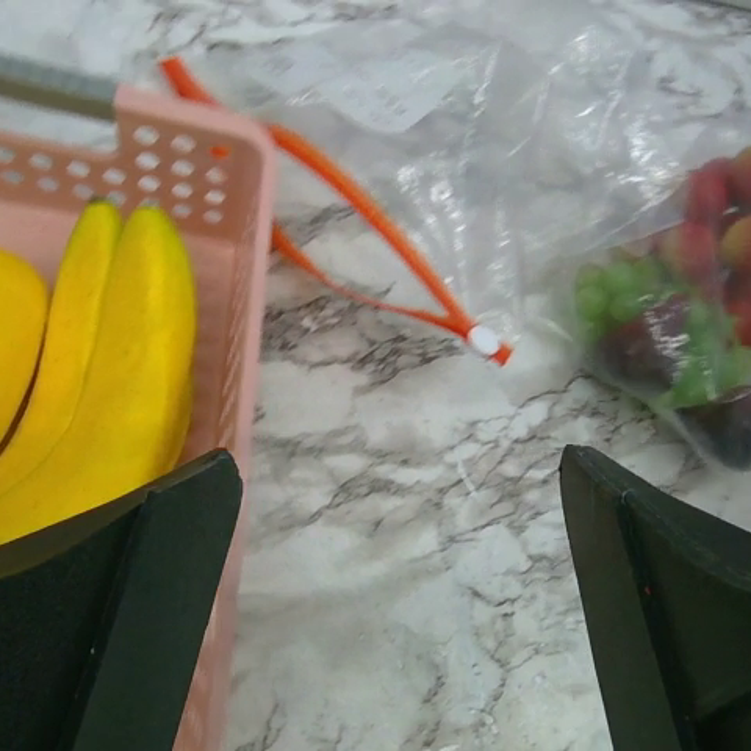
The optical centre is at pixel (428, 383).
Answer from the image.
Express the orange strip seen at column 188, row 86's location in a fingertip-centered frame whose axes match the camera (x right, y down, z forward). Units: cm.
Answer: (-12.5, -18.2, 18.6)
